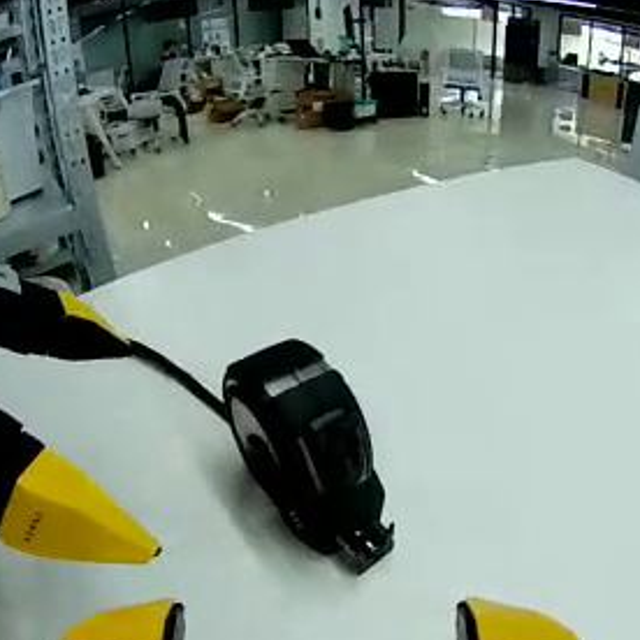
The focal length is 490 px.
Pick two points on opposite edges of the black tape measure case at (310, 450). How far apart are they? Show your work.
Actual span: about 11.5 cm
Edges: (260, 350), (368, 566)
Span in the image = sqrt((368 - 260)^2 + (566 - 350)^2) = 241 px
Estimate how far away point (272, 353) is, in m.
0.232
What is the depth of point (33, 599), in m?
0.210
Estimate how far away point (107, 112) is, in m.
3.979
